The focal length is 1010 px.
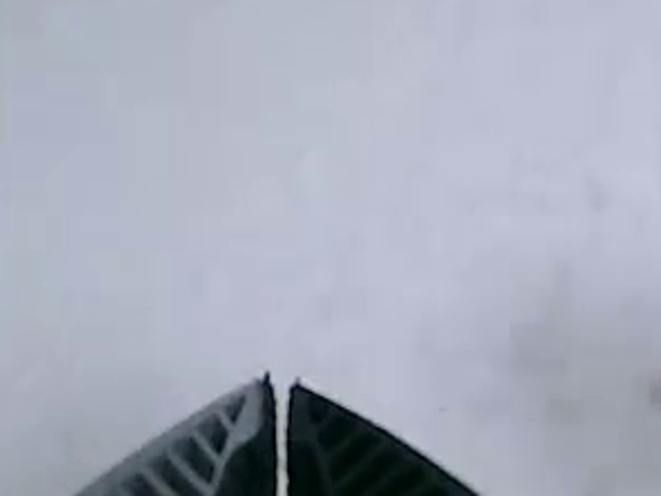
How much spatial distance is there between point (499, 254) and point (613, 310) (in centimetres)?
2.9

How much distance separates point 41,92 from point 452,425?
17.4 cm

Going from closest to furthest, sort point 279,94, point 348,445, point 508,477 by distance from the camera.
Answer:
point 348,445
point 508,477
point 279,94

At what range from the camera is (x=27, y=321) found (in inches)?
10.47

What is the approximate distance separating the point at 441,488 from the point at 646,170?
0.492 ft

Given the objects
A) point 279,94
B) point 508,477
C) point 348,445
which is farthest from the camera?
point 279,94

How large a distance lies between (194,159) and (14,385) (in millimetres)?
77

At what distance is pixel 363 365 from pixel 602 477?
0.057m

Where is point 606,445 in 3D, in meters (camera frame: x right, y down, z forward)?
(0.056, 0.040, 0.209)

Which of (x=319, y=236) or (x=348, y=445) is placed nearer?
(x=348, y=445)

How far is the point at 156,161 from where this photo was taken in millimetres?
285

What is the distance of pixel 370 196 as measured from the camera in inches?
10.13

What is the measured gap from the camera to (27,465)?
24.4 cm

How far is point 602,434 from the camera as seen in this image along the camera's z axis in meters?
0.211

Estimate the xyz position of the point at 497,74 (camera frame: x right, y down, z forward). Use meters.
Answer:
(0.044, -0.046, 0.268)

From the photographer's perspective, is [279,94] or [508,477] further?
[279,94]

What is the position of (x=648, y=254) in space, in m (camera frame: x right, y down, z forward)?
(0.071, 0.001, 0.228)

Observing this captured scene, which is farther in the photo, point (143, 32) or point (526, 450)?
point (143, 32)

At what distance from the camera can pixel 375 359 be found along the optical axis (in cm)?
23.3

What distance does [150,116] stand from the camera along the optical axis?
295 mm

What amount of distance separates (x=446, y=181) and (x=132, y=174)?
9.1 centimetres

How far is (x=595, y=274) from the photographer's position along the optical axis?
229 mm

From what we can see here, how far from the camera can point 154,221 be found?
27.3cm
